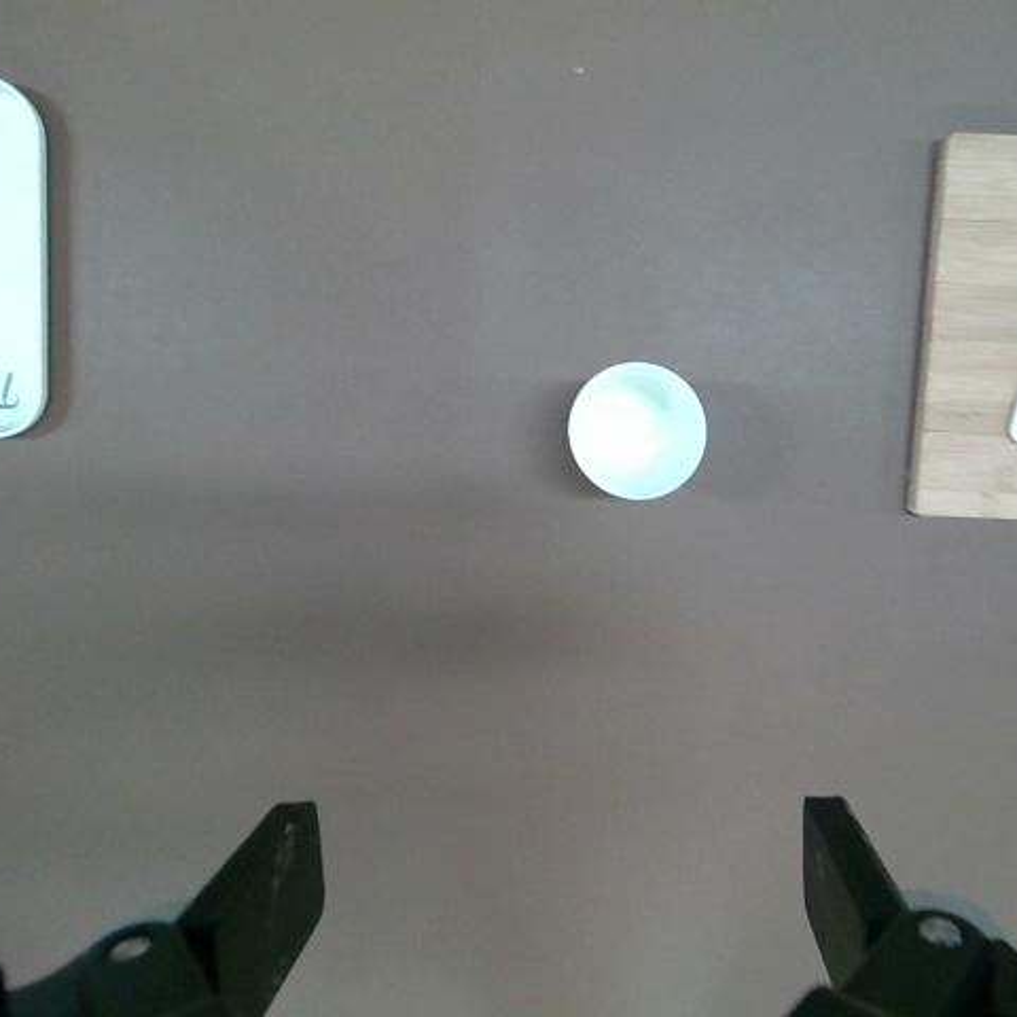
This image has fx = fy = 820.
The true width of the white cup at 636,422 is 8.3 centimeters.
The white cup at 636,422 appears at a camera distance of 51.1 centimeters.
